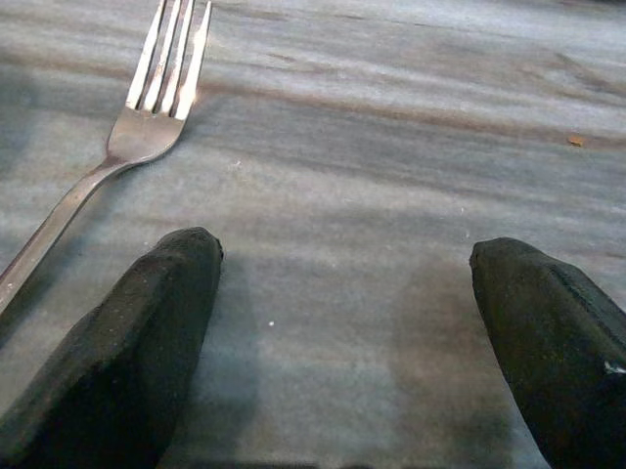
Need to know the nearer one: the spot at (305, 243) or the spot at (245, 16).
spot at (305, 243)
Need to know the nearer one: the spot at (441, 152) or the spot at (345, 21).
spot at (441, 152)
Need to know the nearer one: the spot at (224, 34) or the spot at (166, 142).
spot at (166, 142)
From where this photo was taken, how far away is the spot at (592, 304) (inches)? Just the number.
2.6
